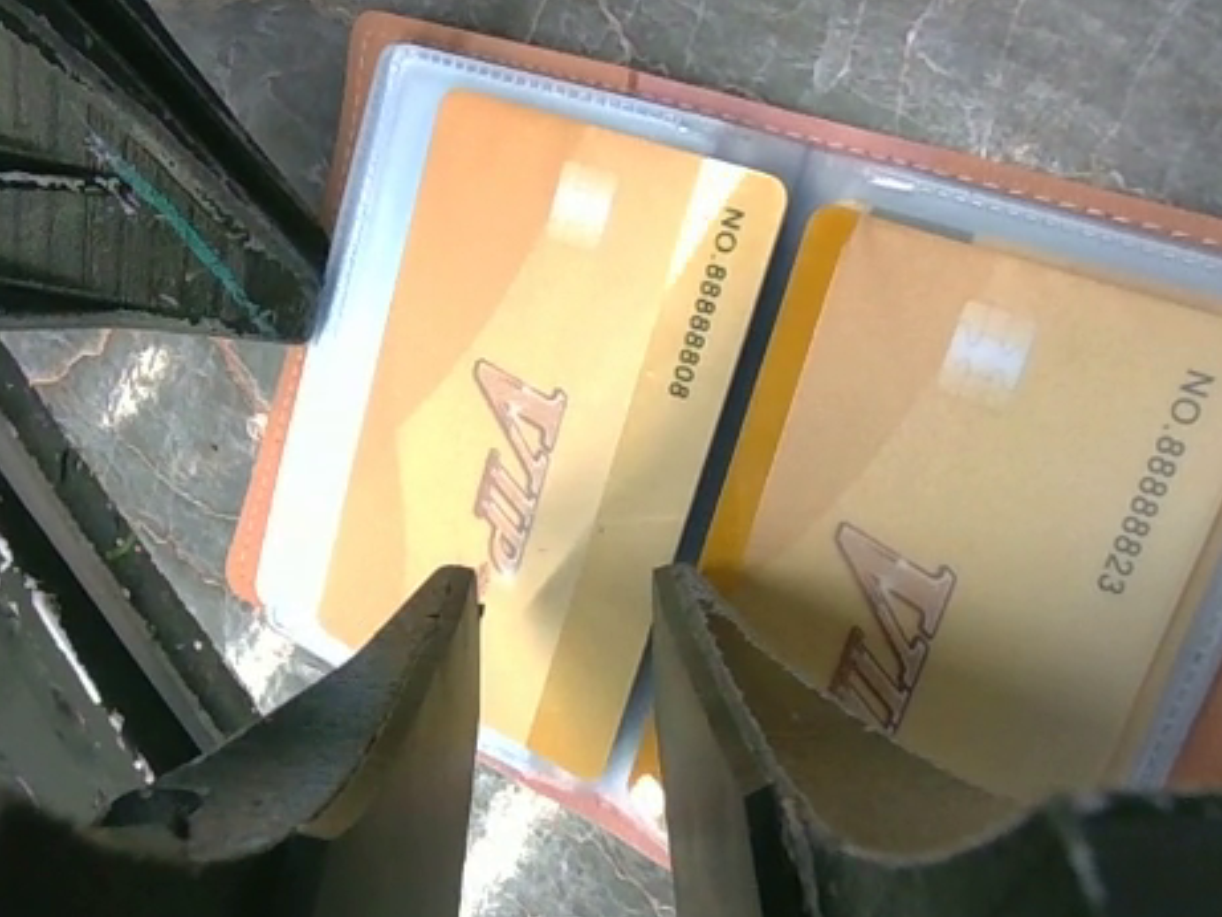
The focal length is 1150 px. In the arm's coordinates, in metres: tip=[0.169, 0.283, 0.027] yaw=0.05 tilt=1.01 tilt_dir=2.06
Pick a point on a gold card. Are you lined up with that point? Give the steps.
Gold card: at (592, 239)
Going straight down, the gripper lands at: (597, 582)
Offset right in the picture ≈ 0.001 m
Offset up in the picture ≈ 0.046 m
Picture right, in the arm's axes = (cos(yaw), sin(yaw)) = (cos(0.05), sin(0.05)) = (0.999, 0.050)
Picture up, in the arm's axes = (-sin(yaw), cos(yaw)) = (-0.050, 0.999)
Move = offset right · picture right + offset up · picture up = 0.001 · (0.999, 0.050) + 0.046 · (-0.050, 0.999) = (-0.001, 0.046) m
Goal = tip + move = (0.169, 0.283) + (-0.001, 0.046) = (0.168, 0.329) m
Distance to move = √((-0.001)² + 0.046²) = 0.046 m
Lined up (within 0.02 m)? 0.046 ≥ 0.02, so no
